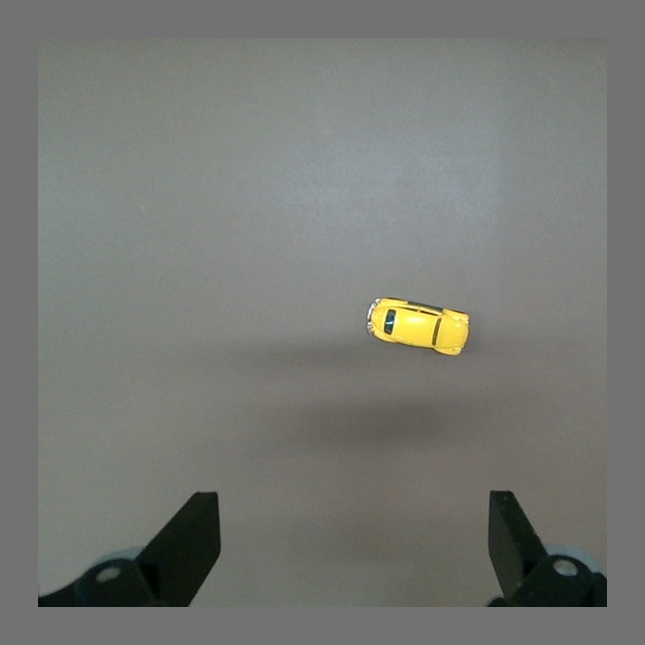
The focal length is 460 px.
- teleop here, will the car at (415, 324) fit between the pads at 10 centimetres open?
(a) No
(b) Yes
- (b)
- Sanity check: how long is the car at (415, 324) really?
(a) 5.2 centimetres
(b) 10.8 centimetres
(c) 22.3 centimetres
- (b)
